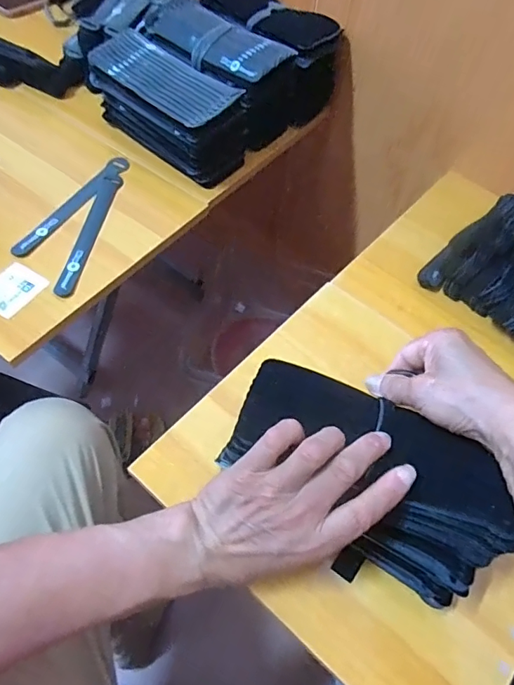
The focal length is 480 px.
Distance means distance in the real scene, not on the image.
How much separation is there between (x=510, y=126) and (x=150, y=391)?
82.0 centimetres

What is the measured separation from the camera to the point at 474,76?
60.7 cm

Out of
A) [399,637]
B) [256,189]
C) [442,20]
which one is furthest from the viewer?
[256,189]

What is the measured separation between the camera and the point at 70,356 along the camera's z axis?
1001 mm

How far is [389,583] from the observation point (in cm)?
38.7

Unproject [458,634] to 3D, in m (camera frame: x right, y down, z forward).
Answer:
(0.156, 0.226, 0.370)

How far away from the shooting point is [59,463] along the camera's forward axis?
44.4cm

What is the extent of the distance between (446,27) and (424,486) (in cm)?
56.5

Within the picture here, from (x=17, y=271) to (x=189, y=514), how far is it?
1.135 feet

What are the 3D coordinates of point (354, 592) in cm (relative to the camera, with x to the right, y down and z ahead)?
(7.7, 19.8, 38.0)

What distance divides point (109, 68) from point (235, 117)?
0.559 feet

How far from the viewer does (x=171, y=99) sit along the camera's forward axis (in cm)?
58.6

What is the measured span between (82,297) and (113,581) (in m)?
0.31

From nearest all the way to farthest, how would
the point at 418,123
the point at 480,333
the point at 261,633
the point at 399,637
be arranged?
the point at 399,637 < the point at 480,333 < the point at 418,123 < the point at 261,633

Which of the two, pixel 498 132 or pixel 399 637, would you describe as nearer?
pixel 399 637

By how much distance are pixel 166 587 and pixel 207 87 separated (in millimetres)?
560

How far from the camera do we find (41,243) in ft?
1.79

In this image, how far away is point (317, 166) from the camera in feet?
3.24

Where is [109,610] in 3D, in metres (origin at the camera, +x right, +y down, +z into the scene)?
(-0.091, 0.165, 0.294)

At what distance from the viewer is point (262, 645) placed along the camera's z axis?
766 millimetres

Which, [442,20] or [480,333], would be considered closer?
[480,333]

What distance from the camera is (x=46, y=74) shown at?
0.69m

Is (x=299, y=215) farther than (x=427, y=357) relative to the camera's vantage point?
Yes
